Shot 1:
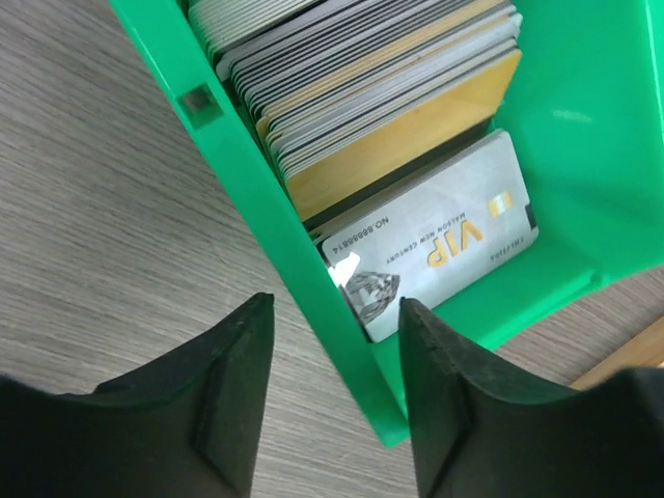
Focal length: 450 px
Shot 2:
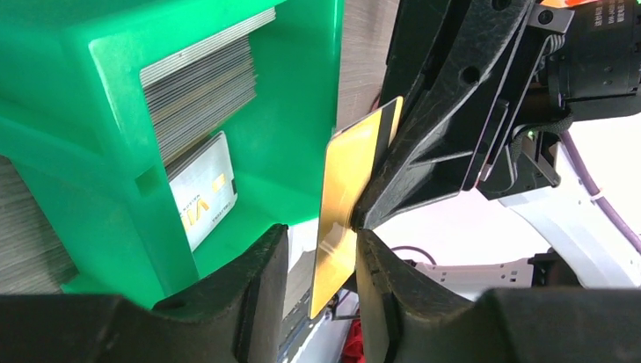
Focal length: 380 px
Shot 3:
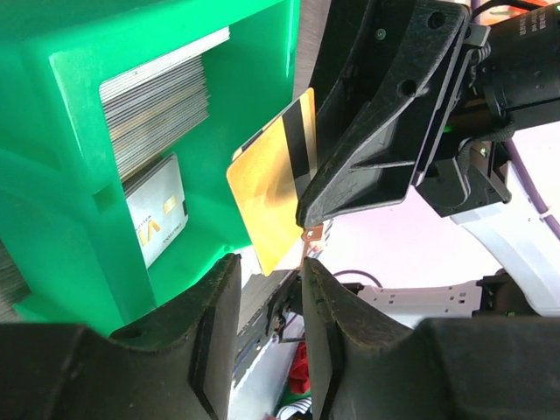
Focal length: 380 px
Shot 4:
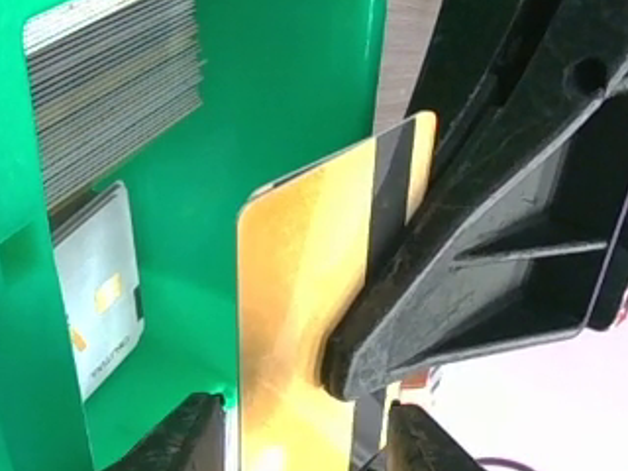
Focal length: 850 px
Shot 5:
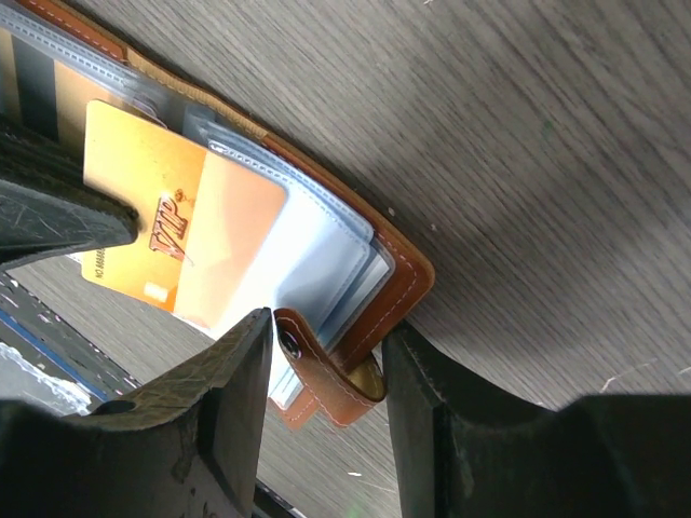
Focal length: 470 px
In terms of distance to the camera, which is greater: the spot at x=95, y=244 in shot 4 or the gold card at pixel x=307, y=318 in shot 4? I'd go with the spot at x=95, y=244 in shot 4.
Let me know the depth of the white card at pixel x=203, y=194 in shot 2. 21.3 centimeters, roughly.
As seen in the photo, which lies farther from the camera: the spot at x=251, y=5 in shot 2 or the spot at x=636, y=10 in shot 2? The spot at x=636, y=10 in shot 2 is deeper.
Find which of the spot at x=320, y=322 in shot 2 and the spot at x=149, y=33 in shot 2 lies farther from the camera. That would be the spot at x=320, y=322 in shot 2.
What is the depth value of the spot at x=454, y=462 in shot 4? 10.3 centimeters.
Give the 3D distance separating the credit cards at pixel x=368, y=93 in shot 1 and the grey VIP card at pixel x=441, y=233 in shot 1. It comes to 7.1 centimeters.
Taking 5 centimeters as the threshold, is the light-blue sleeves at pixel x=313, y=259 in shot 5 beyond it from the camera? Yes.
